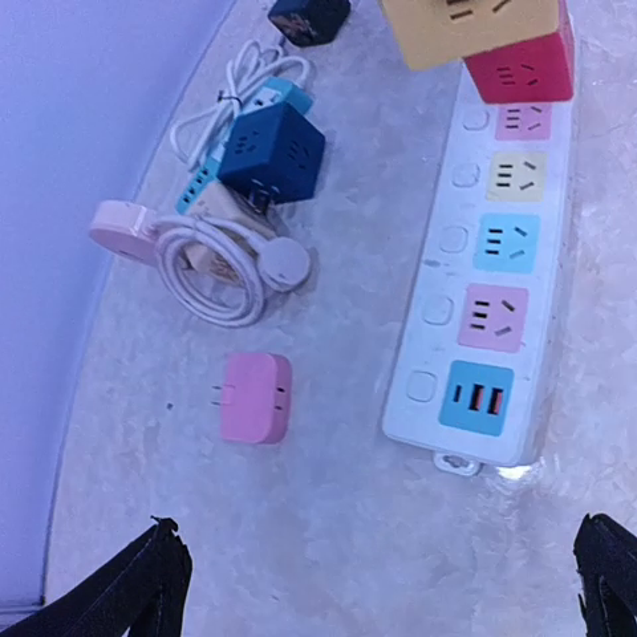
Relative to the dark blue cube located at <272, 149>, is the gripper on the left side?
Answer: no
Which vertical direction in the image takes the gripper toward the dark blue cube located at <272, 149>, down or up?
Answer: up
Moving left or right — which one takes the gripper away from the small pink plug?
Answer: right
